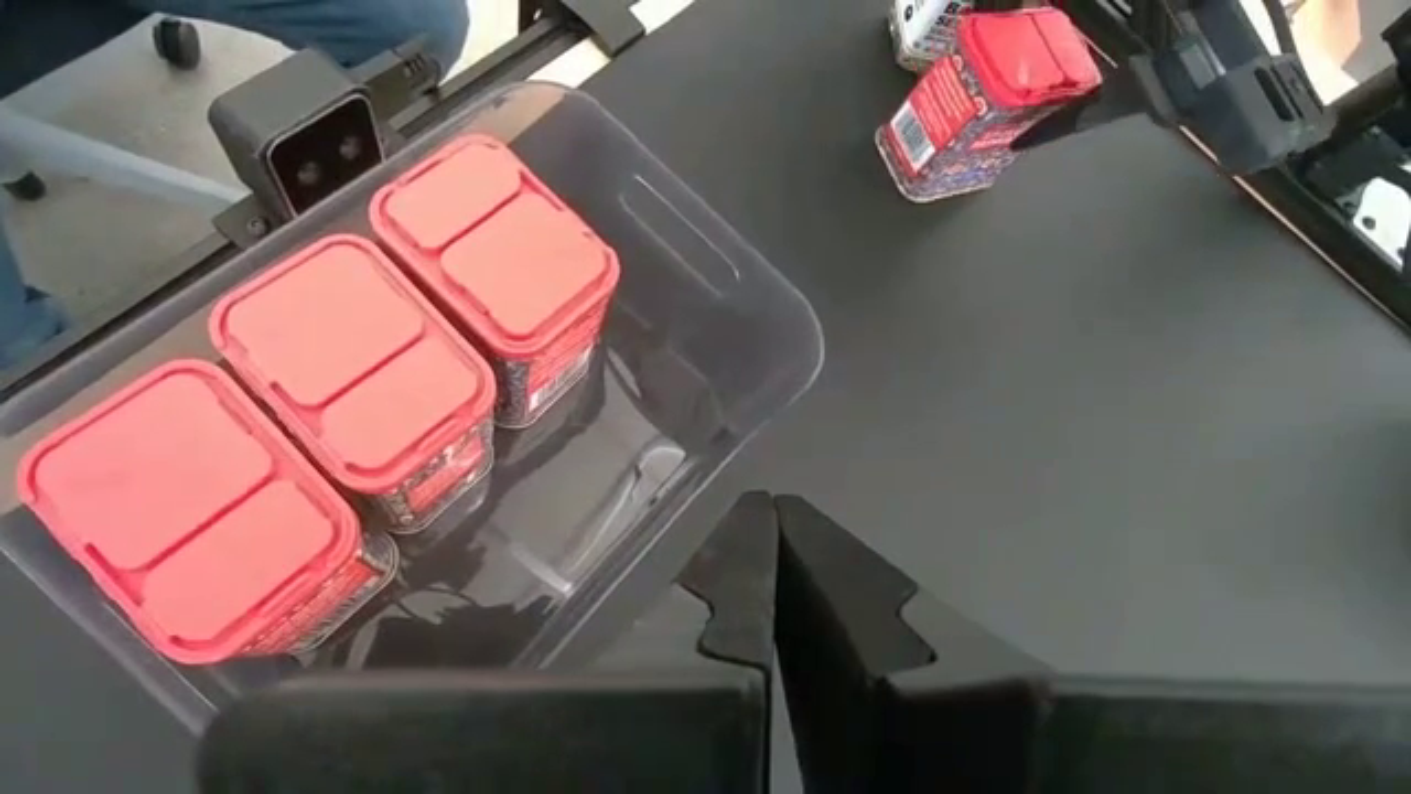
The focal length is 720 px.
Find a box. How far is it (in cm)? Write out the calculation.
Pixel: (508, 256)
Opposite edges: (447, 310), (583, 223)
Size in the image = √((583 - 447)² + (310 - 223)²) = 161 px
True size ≈ 4.8 cm
Distance = focal length × true size / size in the image = 720 × 4.8 / 161 = 21.5 cm
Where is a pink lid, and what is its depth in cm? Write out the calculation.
Pixel: (173, 492)
Opposite edges: (97, 407), (285, 614)
Size in the image = √((285 - 97)² + (614 - 407)²) = 280 px
True size ≈ 6.5 cm
Distance = focal length × true size / size in the image = 720 × 6.5 / 280 = 16.7 cm
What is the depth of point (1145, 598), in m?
0.334
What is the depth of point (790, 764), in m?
0.265
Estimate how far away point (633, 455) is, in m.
0.285
